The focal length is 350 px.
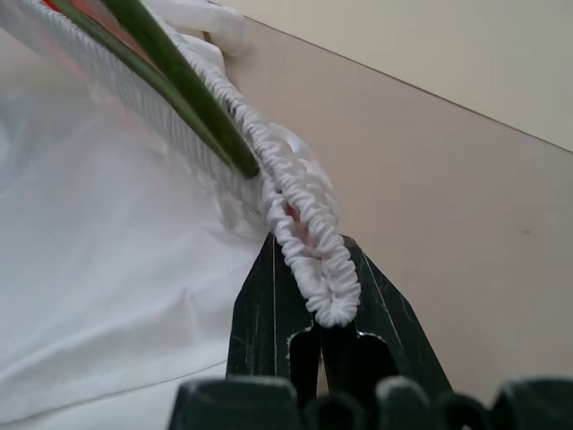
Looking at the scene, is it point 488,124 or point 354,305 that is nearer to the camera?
point 354,305

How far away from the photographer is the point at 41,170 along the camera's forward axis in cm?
24.6

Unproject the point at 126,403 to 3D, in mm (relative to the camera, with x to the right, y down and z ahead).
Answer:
(-71, 88, 161)

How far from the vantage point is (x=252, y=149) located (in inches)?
3.13

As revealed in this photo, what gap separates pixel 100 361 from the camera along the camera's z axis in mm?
171

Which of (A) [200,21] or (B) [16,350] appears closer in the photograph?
(B) [16,350]

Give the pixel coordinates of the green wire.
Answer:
(180, 81)

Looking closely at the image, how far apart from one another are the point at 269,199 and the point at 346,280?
0.02 metres

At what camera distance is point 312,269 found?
2.59 inches

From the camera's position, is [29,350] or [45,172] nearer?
[29,350]

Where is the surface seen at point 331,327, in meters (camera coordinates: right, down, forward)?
(0.009, 0.020, 0.061)

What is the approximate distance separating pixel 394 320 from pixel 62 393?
0.17m

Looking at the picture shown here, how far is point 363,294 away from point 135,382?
147 mm

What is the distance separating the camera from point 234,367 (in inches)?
2.16

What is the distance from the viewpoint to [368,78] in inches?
11.70

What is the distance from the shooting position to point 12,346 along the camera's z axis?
180 millimetres

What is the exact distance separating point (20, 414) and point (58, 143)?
165 mm

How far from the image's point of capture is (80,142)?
23.6 centimetres
